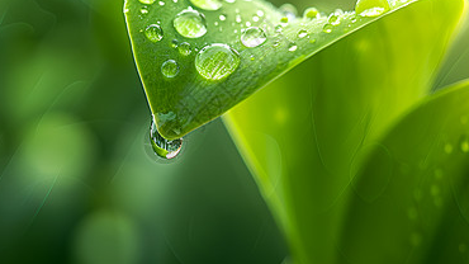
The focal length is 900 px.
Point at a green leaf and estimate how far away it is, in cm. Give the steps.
Location: (216, 28)
Endpoints: (132, 43), (459, 13)
Apparent span = sqrt((459 - 132)^2 + (43 - 13)^2) = 328 px
Real span: about 3.6 cm
Distance = focal length * real span / apparent span = 900 * 3.6 / 328 = 9.9 cm
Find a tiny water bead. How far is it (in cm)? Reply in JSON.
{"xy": [217, 61], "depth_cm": 9.7}
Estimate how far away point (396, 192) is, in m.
0.115
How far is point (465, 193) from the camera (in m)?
0.111
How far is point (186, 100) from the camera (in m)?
0.094
